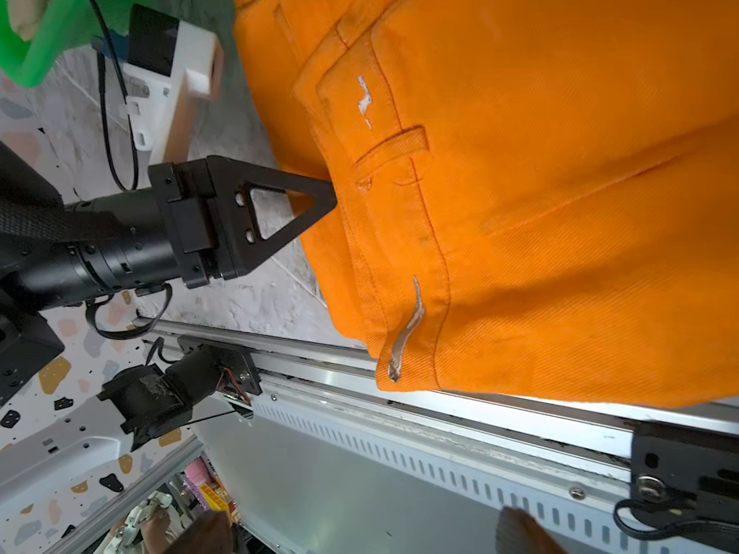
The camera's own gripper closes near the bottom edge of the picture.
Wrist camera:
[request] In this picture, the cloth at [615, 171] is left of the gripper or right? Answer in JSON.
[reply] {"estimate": "right"}
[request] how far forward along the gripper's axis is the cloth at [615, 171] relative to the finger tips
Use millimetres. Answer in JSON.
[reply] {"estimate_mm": 99}
